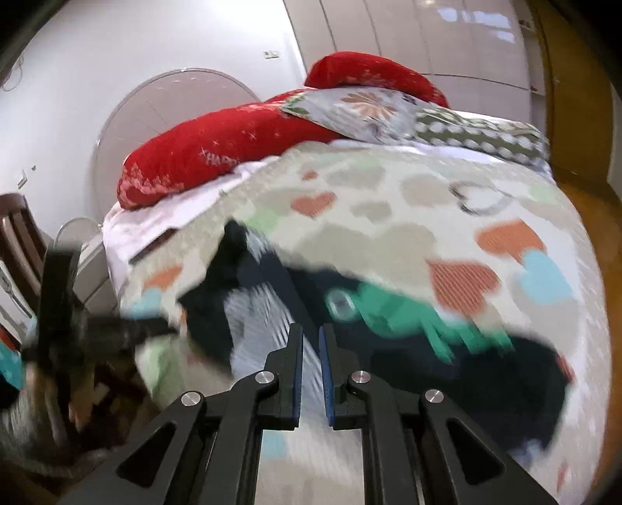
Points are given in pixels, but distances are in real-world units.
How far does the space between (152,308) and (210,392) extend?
20.5 centimetres

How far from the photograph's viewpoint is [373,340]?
20.6cm

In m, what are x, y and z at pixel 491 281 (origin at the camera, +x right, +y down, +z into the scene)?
(0.214, 0.016, 0.218)

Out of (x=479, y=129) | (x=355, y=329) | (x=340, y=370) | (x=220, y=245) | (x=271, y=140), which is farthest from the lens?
(x=271, y=140)

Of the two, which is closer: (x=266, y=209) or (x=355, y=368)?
(x=355, y=368)

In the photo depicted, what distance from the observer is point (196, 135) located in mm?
686

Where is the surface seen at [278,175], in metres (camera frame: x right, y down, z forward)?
(-0.077, -0.243, 0.599)

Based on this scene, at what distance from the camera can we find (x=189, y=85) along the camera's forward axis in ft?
3.774

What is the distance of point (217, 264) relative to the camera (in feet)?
1.032

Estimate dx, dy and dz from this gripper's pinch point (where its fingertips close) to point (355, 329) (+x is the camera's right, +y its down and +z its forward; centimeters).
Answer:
(4.5, 2.3, 9.1)

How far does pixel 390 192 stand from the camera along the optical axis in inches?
16.03

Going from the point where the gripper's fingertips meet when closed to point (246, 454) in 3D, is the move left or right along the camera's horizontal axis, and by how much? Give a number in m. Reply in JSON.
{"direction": "left", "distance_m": 0.017}

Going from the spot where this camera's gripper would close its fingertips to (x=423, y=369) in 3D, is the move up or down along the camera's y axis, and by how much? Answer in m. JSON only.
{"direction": "down", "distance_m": 0.049}

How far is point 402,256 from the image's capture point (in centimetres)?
28.9

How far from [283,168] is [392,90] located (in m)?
0.538

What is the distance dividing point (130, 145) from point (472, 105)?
2.455 meters

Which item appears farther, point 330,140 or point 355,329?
point 330,140

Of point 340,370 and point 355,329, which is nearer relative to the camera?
point 340,370

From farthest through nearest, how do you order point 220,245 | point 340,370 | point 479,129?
point 479,129 > point 220,245 > point 340,370

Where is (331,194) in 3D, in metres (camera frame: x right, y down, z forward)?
(0.047, -0.143, 0.453)

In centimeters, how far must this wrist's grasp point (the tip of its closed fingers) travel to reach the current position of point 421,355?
11.7

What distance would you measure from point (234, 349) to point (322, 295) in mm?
112

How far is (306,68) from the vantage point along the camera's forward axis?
184.8 centimetres

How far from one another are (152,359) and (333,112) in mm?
776

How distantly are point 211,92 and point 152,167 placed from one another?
3.618 ft

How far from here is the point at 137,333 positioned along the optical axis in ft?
0.597

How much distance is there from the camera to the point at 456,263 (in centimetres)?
25.4
